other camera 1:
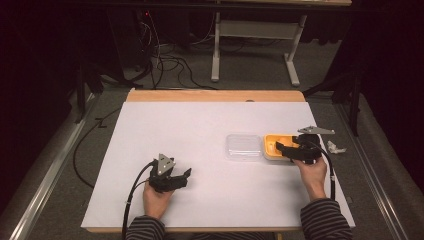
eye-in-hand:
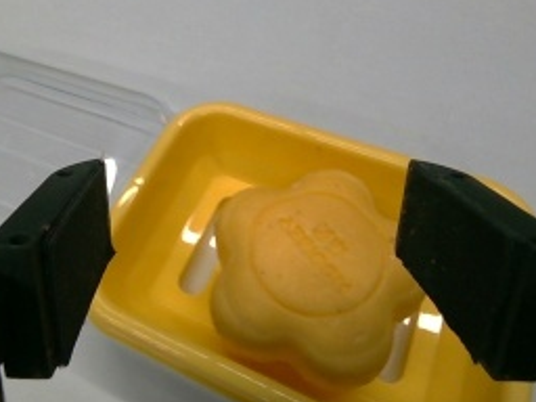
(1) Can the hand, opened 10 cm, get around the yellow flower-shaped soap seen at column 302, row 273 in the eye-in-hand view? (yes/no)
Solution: yes
